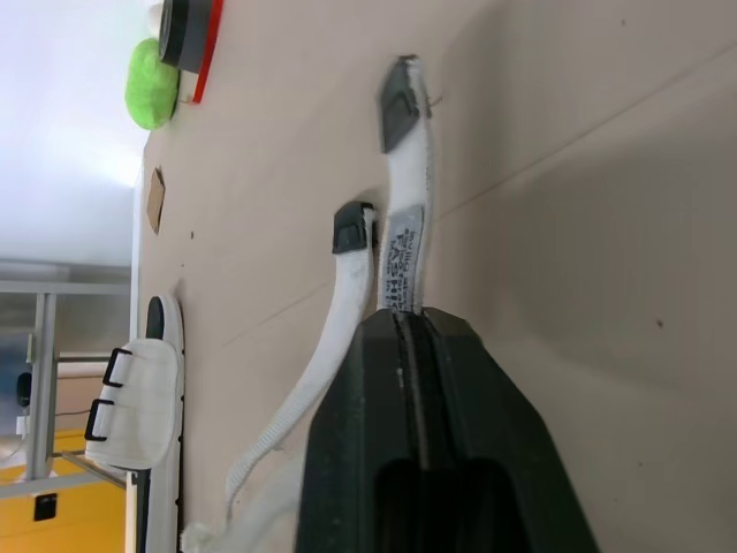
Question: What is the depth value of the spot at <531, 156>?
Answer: 10.1 centimetres.

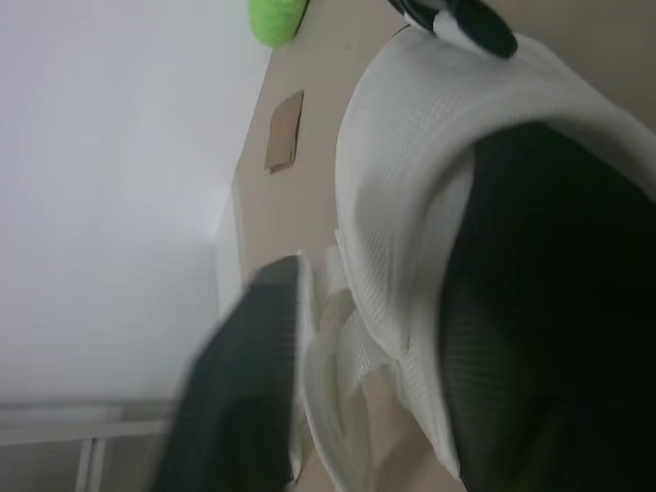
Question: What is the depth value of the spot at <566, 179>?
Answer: 8.0 centimetres.

